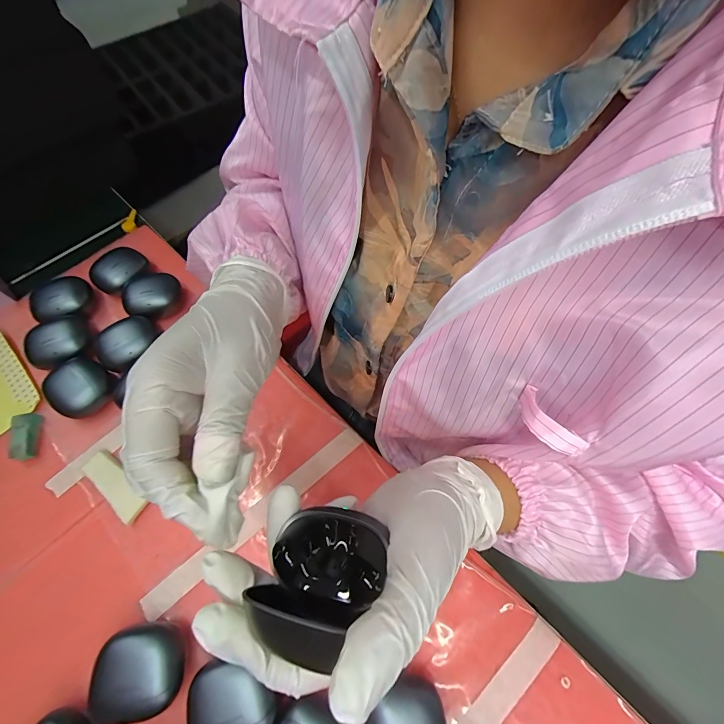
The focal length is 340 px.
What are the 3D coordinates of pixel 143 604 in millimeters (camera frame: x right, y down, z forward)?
(-166, 184, 260)

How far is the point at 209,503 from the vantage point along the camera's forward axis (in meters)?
0.146

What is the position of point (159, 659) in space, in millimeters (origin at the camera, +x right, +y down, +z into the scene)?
(-134, 196, 227)

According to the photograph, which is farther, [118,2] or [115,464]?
[118,2]

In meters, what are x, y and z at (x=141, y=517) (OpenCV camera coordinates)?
(-0.185, 0.131, 0.288)

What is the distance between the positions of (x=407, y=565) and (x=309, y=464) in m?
0.179

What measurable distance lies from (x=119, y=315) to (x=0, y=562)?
0.234 metres

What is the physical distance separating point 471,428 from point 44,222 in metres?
0.610

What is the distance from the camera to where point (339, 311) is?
25.0cm

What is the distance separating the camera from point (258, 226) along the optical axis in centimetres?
25.6

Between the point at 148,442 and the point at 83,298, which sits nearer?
the point at 148,442

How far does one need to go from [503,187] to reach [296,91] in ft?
0.466

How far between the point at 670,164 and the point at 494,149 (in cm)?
7.1

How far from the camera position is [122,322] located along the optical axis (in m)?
0.339

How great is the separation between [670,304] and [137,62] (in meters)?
1.340

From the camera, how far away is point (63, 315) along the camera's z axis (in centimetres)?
34.8

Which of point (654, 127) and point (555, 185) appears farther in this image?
point (555, 185)

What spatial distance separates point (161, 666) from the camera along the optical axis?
0.739 feet

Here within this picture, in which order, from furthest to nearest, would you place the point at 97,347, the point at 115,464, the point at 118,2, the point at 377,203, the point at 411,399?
1. the point at 118,2
2. the point at 97,347
3. the point at 115,464
4. the point at 411,399
5. the point at 377,203

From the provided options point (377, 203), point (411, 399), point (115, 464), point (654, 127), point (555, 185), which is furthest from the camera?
point (115, 464)

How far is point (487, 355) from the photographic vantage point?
0.182 metres

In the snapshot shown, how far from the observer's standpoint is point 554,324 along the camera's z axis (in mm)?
158

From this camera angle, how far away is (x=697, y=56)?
8.6cm
